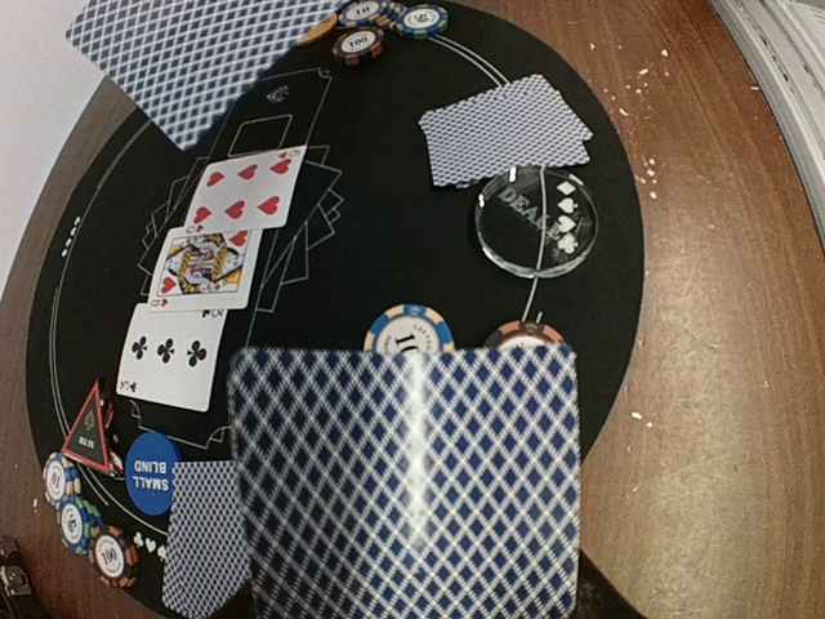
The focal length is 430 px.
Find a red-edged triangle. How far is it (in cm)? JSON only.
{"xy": [84, 445], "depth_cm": 21.3}
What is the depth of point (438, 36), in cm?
27.0
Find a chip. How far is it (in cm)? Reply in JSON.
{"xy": [407, 328], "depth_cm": 19.1}
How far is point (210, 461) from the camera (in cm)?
20.2
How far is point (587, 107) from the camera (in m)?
0.223
